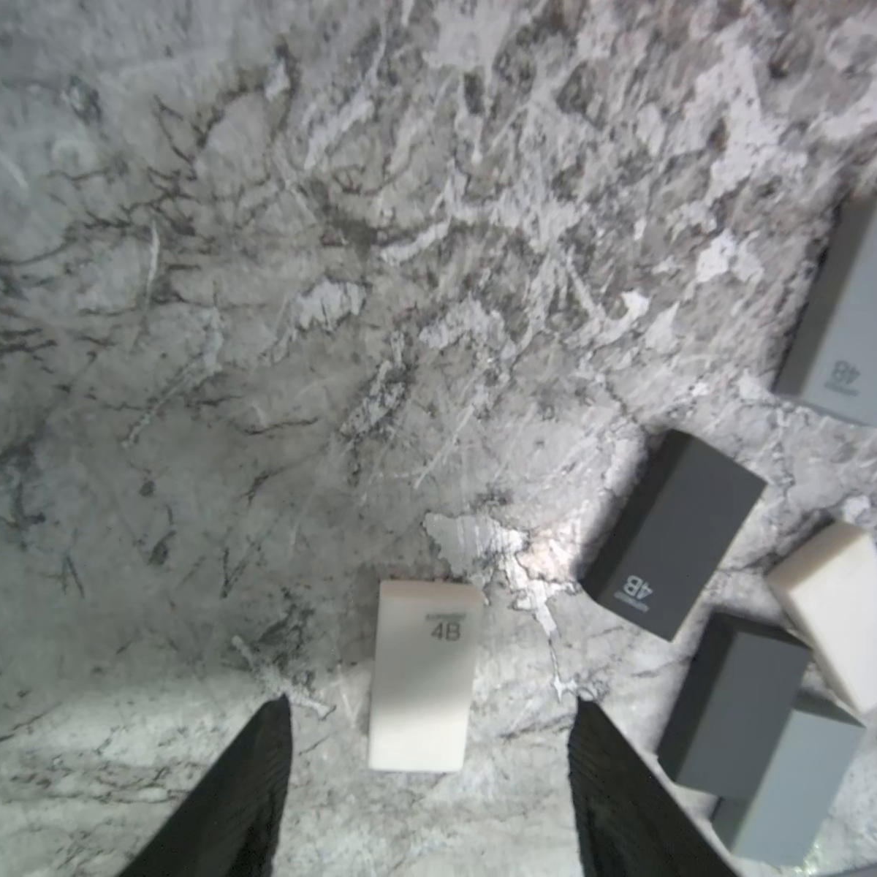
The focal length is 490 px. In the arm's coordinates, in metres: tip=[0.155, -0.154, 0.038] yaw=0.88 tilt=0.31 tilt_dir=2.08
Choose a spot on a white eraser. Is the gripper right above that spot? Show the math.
White eraser: pixel (422, 676)
Where the gripper would land: (411, 656)
Error right in the picture ≈ 0.002 m
Error up in the picture ≈ -0.006 m
Picture right, in the arm's axes = (cos(yaw), sin(yaw)) = (cos(0.88), sin(0.88)) = (0.637, 0.771)
Picture up, in the arm's axes = (-sin(yaw), cos(yaw)) = (-0.771, 0.637)
Move = error right · picture right + error up · picture up = 0.002 · (0.637, 0.771) + (-0.006) · (-0.771, 0.637) = (0.006, -0.002) m
Target = tip + move = (0.155, -0.154) + (0.006, -0.002) = (0.161, -0.156) m
Length of the move = √(0.006² + (-0.002)²) = 0.006 m
Lined up (within 0.02 m)? 0.006 < 0.02, so yes
